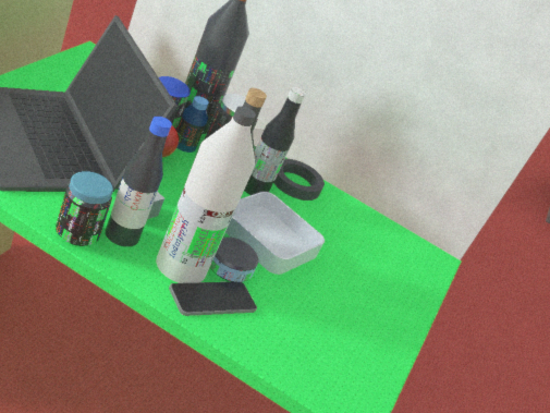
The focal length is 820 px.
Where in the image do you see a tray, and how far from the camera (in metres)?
[275, 232], 1.542 metres

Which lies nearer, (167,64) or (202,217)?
(202,217)

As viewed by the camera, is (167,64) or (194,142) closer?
(194,142)

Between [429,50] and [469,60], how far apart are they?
8.8cm

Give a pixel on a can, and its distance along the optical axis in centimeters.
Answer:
(234, 260), 137.1 centimeters

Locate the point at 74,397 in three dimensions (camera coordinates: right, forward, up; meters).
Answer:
(-0.486, 1.949, -0.462)

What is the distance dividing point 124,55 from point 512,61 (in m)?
0.800

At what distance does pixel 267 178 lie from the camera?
159.7 centimetres

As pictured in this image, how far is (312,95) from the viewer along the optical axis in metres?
1.931

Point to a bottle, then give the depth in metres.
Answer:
(219, 52), 1.626 metres

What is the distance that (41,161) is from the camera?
1423 millimetres

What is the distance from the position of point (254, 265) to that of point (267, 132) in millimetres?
296

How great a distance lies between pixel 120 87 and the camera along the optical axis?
1508mm

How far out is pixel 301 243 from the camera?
1.547m

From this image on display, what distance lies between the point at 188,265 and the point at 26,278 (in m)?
1.052

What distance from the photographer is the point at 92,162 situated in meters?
1.478

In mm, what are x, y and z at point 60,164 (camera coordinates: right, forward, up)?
(-381, 1438, 76)

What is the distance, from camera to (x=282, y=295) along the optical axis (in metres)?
1.404

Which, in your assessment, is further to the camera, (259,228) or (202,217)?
(259,228)

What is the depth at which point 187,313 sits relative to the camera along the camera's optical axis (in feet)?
4.155
